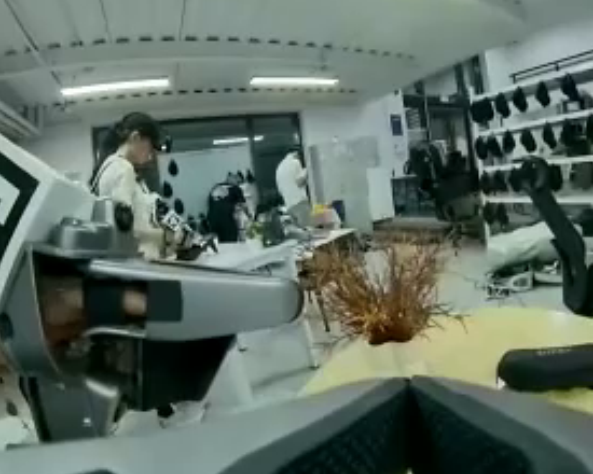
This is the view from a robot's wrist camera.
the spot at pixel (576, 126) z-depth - 2.01 meters
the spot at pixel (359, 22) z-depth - 3.07 meters
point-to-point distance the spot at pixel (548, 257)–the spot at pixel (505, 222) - 1.02 meters
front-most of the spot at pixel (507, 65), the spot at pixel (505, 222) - the spot at pixel (505, 222)
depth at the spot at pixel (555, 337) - 0.43 meters
